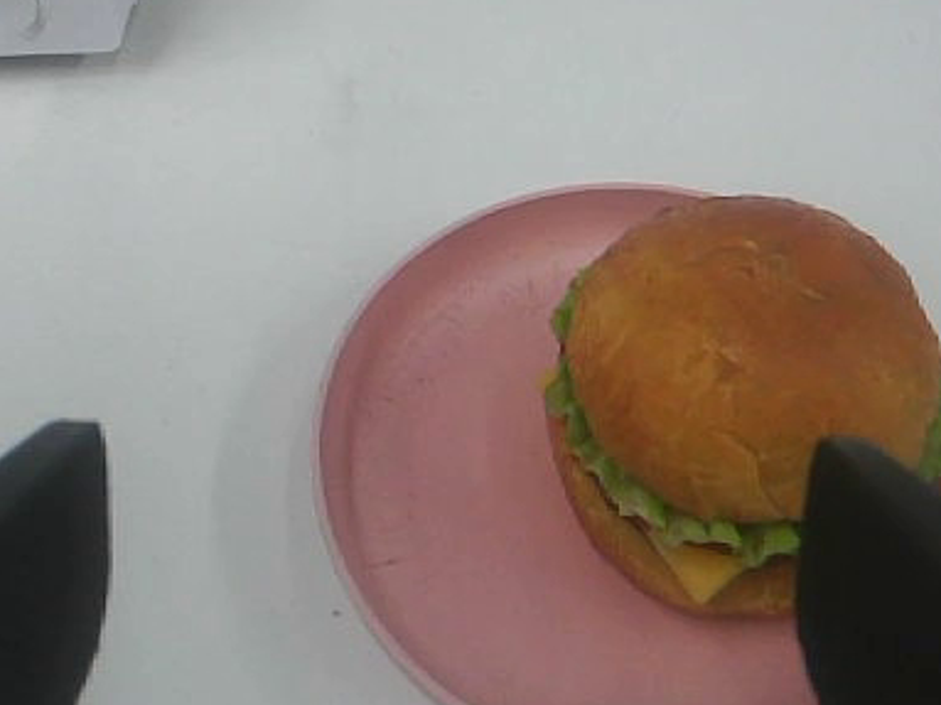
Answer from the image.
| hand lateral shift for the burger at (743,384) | 0.073 m to the right |
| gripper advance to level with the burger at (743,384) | 0.172 m |
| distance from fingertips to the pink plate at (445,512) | 0.279 m |
